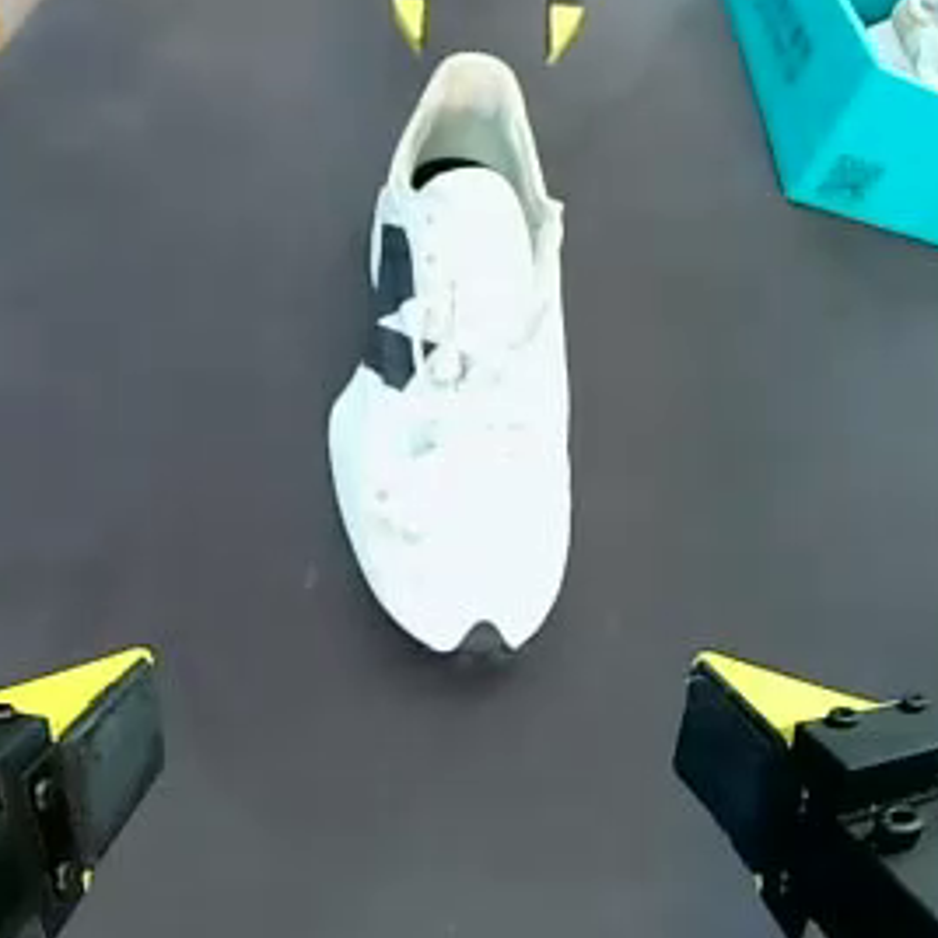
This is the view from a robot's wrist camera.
If the shoebox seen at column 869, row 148 is towed to the left on screen, is it being pulled toward the shoe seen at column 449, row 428? Format: JSON
Answer:
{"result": "yes"}
If the shoebox and the shoe traded places, would the shoebox then be on the left or right of the shoe in the photo? Format: JSON
Answer:
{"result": "left"}
